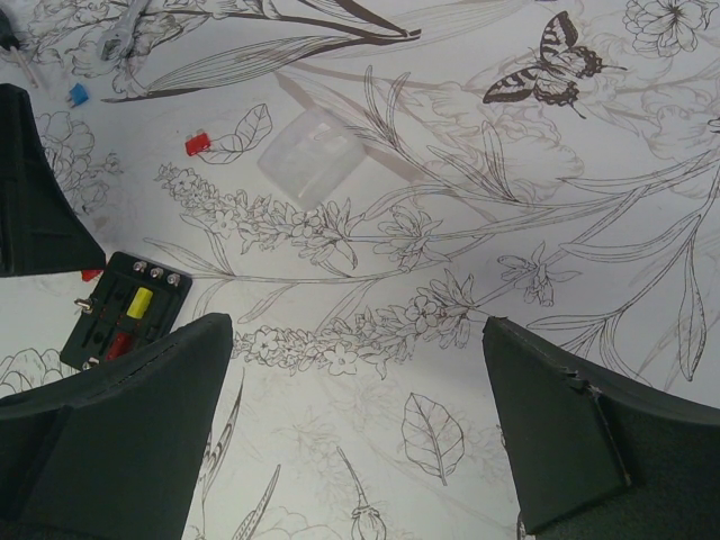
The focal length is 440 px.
Input: Estimate the distance between the fingertips and the blue fuse @ (79, 96). [cm] Digits only.
Output: 38.1
Input: What's the distance to the red fuse @ (198, 143) from the camera position in cm? Digits only.
Output: 34.1
Input: So is the red fuse @ (198, 143) left of the fingers, or right of them?
Output: left
